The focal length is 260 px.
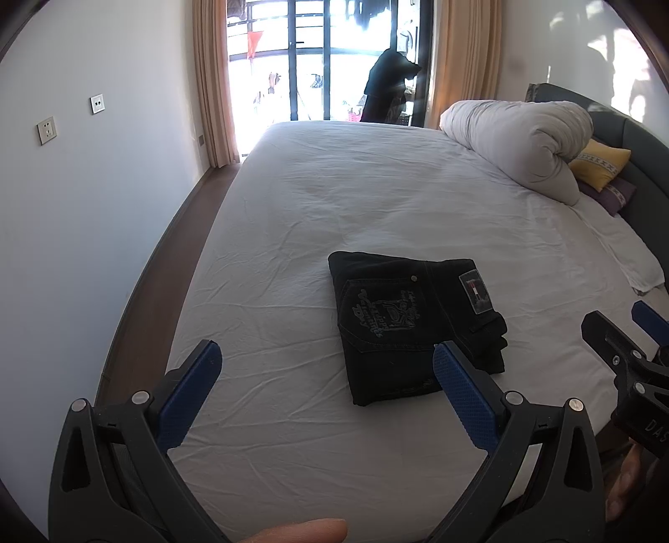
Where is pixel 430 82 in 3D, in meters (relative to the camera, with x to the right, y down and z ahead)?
(1.070, -1.987, 2.032)

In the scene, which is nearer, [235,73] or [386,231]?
[386,231]

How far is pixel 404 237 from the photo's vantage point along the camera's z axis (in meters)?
0.52

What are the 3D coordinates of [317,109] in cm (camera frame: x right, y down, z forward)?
(-11.6, -168.2, 231.1)

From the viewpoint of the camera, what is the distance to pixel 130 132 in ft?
2.89

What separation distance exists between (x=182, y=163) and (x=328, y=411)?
1923 mm

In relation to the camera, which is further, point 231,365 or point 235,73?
point 235,73

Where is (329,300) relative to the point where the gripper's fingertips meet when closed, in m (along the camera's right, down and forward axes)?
(0.001, 0.009, 0.263)

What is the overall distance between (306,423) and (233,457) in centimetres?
9.6

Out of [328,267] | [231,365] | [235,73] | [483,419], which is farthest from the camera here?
[235,73]

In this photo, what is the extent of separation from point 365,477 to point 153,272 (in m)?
1.57

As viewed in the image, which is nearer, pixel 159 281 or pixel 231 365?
pixel 231 365

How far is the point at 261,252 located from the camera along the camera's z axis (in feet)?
1.50

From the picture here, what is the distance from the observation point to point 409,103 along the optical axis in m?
2.29

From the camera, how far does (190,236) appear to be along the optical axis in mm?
1552

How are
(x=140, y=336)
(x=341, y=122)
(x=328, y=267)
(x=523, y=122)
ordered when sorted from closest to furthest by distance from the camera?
(x=328, y=267) → (x=523, y=122) → (x=140, y=336) → (x=341, y=122)

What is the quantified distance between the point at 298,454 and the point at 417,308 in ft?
0.81

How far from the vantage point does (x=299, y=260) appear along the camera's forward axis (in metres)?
0.45

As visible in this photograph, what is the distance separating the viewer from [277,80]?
2050mm

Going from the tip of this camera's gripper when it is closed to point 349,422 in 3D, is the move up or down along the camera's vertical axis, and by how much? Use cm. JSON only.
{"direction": "down", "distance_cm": 13.9}

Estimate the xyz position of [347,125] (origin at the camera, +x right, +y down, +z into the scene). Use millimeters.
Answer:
(107, -830, 1299)

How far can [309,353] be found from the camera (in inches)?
12.65

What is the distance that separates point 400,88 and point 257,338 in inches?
88.26

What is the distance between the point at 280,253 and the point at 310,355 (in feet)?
0.68

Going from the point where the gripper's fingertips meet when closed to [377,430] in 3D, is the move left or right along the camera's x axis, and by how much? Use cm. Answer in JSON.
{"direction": "right", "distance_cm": 5.7}

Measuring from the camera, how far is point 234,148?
2.15 meters

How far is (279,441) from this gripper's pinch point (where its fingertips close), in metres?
0.20
